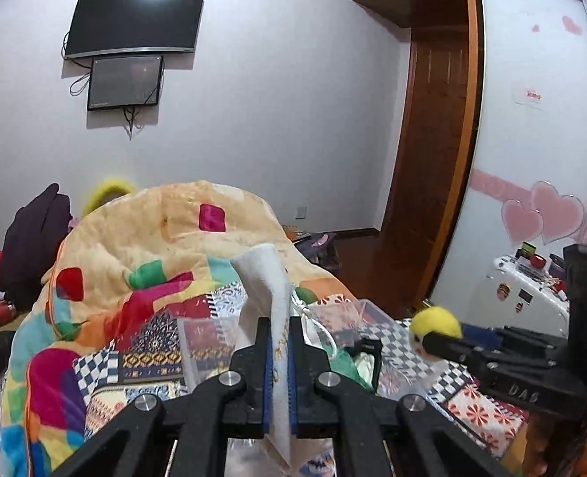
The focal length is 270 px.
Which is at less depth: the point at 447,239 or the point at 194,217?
the point at 194,217
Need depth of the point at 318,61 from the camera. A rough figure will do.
157 centimetres
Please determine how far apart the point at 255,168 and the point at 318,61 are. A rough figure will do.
88 centimetres
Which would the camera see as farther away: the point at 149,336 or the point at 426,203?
the point at 426,203
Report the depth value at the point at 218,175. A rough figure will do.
158 centimetres
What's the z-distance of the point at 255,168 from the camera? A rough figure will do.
169 centimetres
